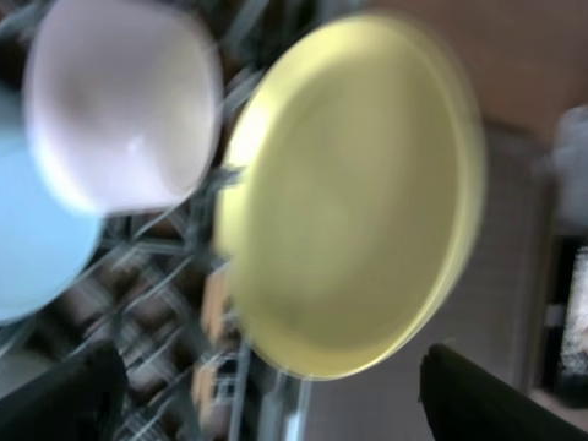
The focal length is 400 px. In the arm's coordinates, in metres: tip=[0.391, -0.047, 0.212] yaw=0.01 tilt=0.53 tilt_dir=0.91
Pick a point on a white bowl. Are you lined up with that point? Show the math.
White bowl: at (124, 92)
Where the gripper would land: (173, 253)
Error right in the picture ≈ -0.032 m
Error up in the picture ≈ 0.086 m
Picture right, in the arm's axes = (cos(yaw), sin(yaw)) = (cos(0.01), sin(0.01)) = (1.000, 0.010)
Picture up, in the arm's axes = (-sin(yaw), cos(yaw)) = (-0.010, 1.000)
Move = error right × picture right + error up × picture up = -0.032 × (1.000, 0.010) + 0.086 × (-0.010, 1.000) = (-0.033, 0.086) m
Target = tip + move = (0.391, -0.047) + (-0.033, 0.086) = (0.358, 0.039) m
Length of the move = √((-0.033)² + 0.086²) = 0.092 m
Lined up (within 0.02 m)? 0.092 ≥ 0.02, so no
